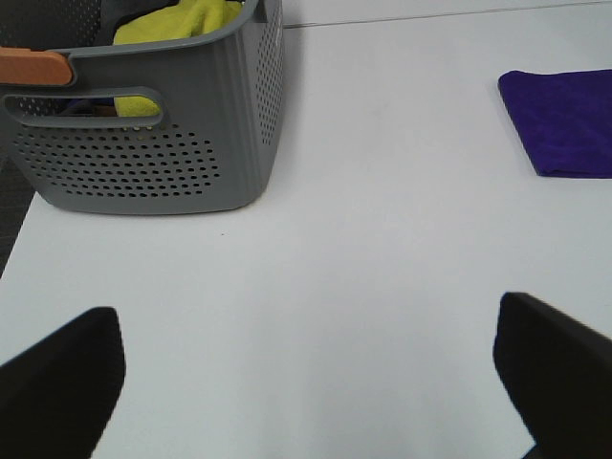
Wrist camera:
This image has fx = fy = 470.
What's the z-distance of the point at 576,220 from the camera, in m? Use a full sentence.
As far as I can tell, the point at 576,220 is 0.435m from the camera.
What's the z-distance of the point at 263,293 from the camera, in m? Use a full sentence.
As far as I can tell, the point at 263,293 is 0.402m from the camera.
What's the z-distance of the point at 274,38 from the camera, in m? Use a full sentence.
As far as I can tell, the point at 274,38 is 0.470m from the camera.
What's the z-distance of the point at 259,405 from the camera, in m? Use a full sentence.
As far as I can tell, the point at 259,405 is 0.342m from the camera.
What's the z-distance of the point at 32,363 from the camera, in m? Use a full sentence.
As far as I can tell, the point at 32,363 is 0.089m from the camera.
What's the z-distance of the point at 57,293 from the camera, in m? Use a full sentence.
As far as I can tell, the point at 57,293 is 0.411m from the camera.
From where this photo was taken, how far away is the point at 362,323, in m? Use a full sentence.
The picture puts the point at 362,323 at a depth of 0.379m.
